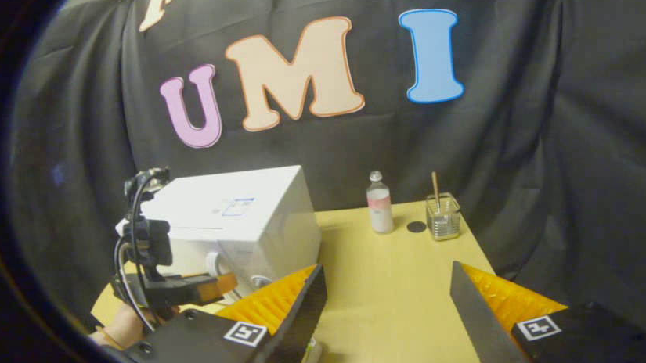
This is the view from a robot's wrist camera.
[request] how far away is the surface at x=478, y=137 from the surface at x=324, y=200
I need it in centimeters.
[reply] Around 52.7 cm, point to point.
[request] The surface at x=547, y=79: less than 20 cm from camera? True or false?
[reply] false
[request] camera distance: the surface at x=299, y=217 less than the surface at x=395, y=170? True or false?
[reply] true
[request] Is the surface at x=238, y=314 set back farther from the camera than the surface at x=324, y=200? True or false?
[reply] false
